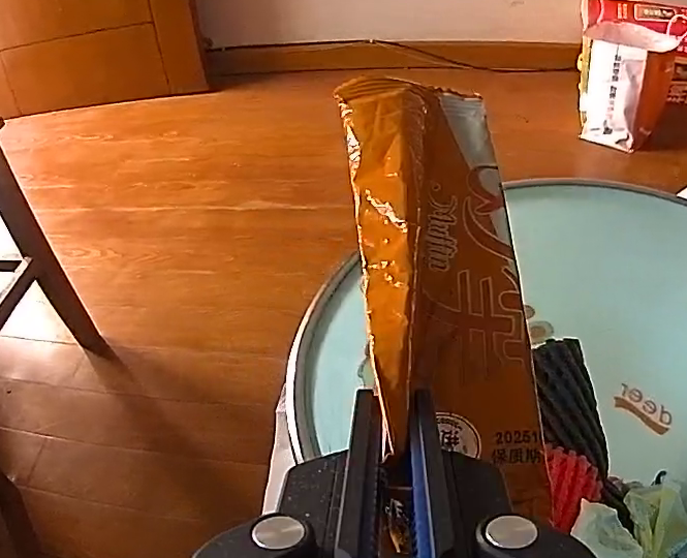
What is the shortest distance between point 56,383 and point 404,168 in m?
1.038

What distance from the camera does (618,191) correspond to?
0.891 ft

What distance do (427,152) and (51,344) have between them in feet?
3.603

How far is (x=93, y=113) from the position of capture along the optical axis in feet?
5.769

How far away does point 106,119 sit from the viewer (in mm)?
1716

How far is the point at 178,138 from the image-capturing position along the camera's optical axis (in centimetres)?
157.4

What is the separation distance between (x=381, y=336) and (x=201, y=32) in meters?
1.828

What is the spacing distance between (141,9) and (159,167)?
19.18 inches

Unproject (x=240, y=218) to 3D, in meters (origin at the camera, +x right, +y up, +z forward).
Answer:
(-0.214, 0.124, 1.306)

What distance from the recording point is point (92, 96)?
5.832 feet

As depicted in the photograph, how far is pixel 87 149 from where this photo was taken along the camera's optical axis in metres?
1.607

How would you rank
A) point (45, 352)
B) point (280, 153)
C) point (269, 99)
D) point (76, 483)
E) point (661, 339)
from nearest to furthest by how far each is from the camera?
1. point (661, 339)
2. point (76, 483)
3. point (45, 352)
4. point (280, 153)
5. point (269, 99)

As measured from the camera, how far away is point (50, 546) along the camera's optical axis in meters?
0.799

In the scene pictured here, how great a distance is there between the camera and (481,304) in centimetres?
14.0

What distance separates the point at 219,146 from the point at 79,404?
2.527 ft

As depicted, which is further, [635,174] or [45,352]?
[635,174]

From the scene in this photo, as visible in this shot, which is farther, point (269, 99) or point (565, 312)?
point (269, 99)

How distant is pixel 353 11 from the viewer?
1653 millimetres

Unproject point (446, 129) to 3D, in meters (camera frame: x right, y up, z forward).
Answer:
(0.029, 0.042, 0.175)

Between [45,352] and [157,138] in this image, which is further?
[157,138]

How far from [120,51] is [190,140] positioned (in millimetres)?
400

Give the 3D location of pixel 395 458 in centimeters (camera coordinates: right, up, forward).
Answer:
(0.9, -3.1, 10.7)

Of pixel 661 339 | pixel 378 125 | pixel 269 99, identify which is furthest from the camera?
pixel 269 99
